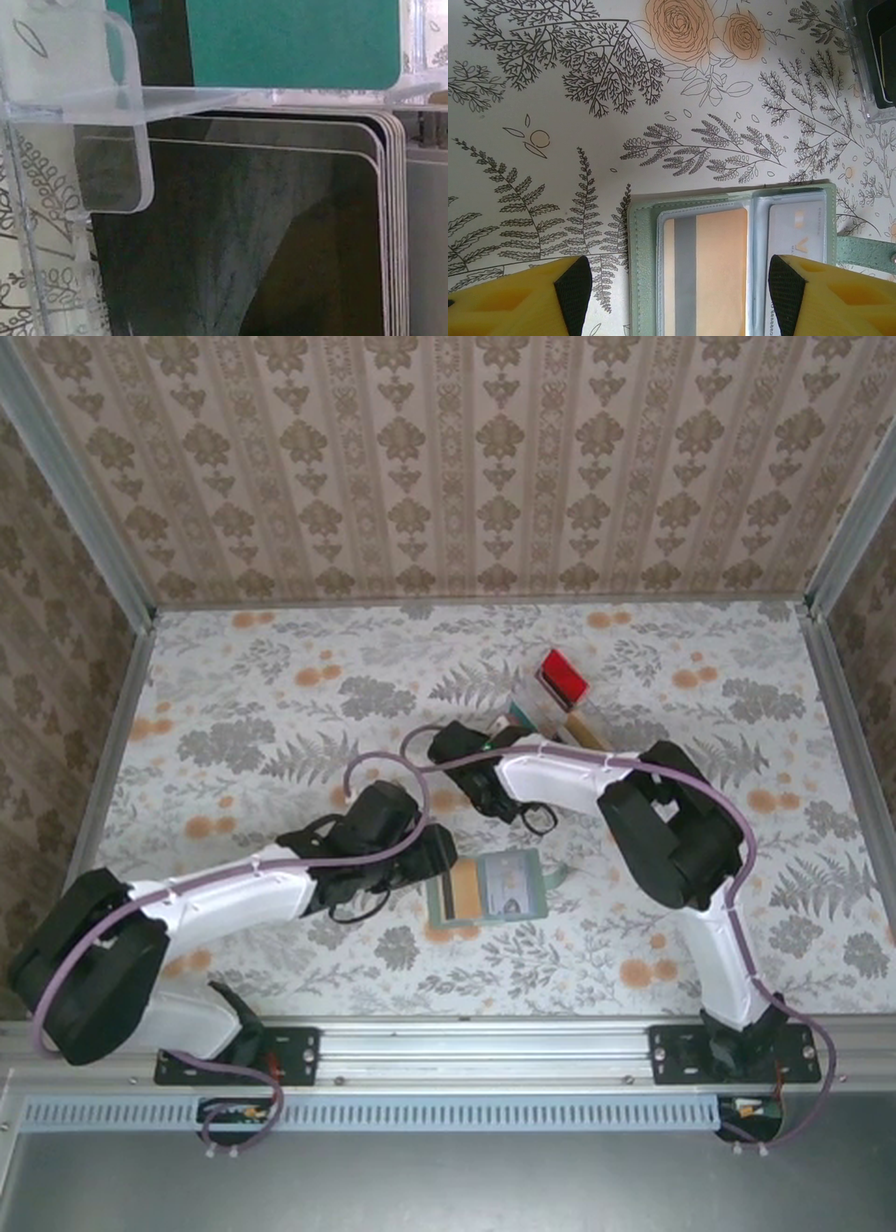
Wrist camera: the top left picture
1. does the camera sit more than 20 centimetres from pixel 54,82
no
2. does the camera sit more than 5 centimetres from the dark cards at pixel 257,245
yes
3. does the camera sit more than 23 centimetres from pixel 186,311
no
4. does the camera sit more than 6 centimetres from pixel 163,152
yes
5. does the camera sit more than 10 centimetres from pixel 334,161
no
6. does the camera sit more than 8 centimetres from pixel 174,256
yes
